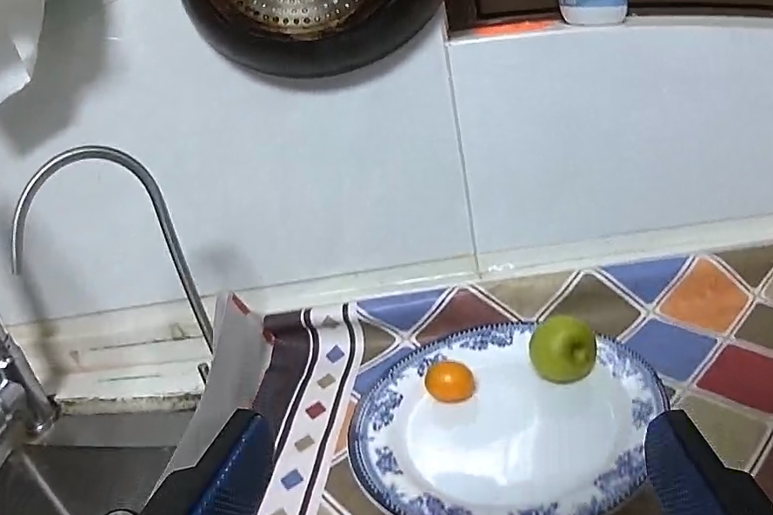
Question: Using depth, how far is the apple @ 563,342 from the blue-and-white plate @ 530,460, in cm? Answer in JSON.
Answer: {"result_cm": 8.9}

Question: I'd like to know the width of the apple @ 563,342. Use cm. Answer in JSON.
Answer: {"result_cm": 4.9}

